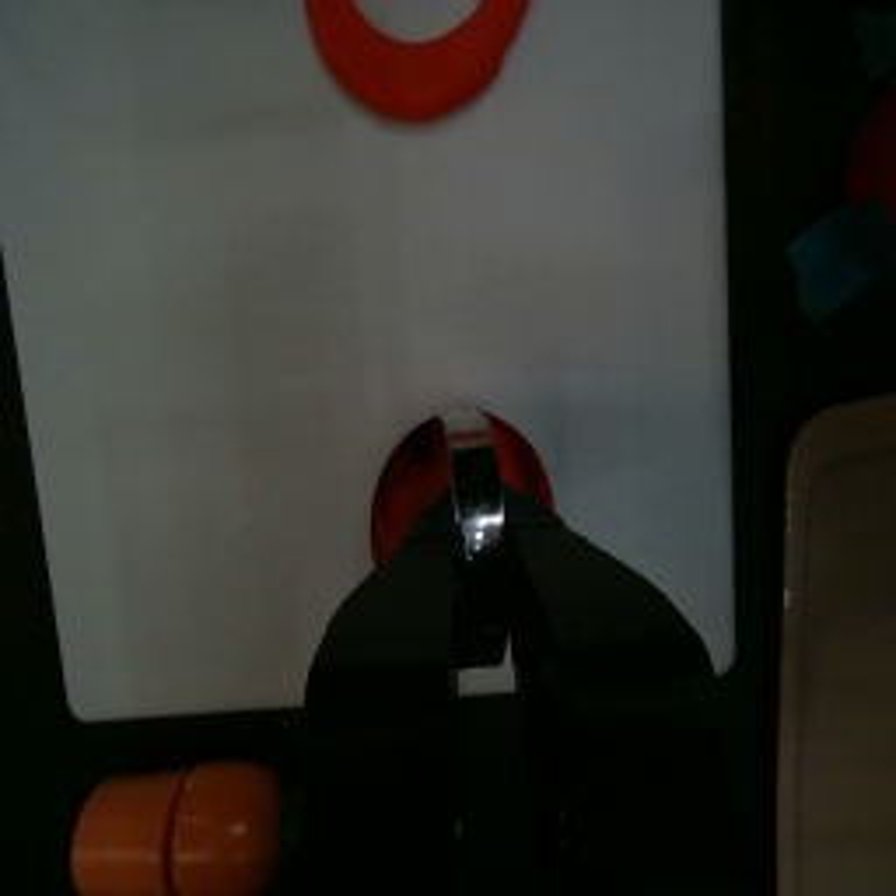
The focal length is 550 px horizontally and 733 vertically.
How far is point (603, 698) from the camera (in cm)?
7.0
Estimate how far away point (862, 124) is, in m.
0.183
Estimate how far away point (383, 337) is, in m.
0.204
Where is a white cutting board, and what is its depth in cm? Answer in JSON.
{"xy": [239, 285], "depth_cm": 20.5}
